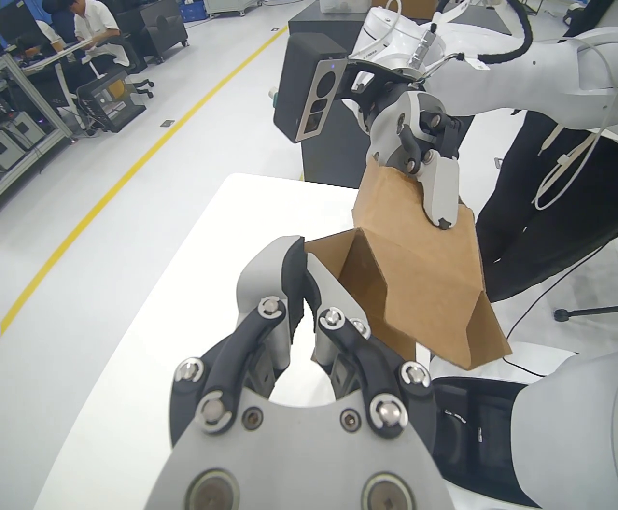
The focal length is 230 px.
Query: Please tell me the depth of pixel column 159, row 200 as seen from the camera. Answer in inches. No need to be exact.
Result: ~65 in.
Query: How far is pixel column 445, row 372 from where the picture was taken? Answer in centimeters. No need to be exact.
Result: ~70 cm.
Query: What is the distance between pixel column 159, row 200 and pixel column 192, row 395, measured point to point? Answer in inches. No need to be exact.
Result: ~76 in.
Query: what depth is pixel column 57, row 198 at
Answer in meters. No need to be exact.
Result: ~1.80 m.
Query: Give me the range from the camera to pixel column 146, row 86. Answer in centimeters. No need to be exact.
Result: ~273 cm.
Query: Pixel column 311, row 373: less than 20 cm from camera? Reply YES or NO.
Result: NO.
